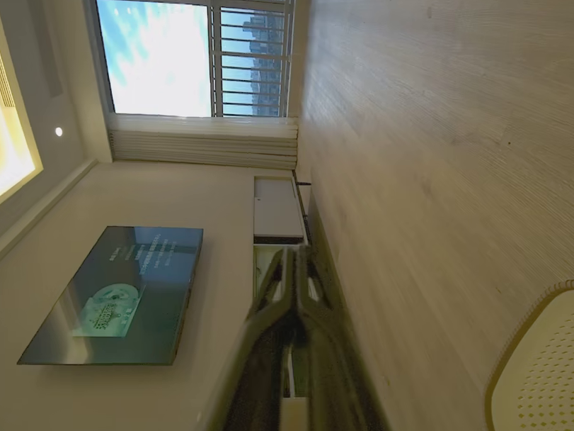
Report the point-to-point distance between the spot at pixel (182,376) and the spot at pixel (81,227). Give it in m.
Answer:
1.8 meters
camera to the spot at pixel (403,108) distance pls
Give it in m.
Answer:
1.2 meters
The spot at pixel (521,49) — depth? Give it in m.
Answer:
0.6 meters
Which has more distance from the camera: the spot at pixel (285,159) or the spot at pixel (81,227)?
Answer:
The spot at pixel (285,159)
ok so the spot at pixel (182,376) and the spot at pixel (245,159), which one is further away from the camera in this shot
Answer:
The spot at pixel (245,159)
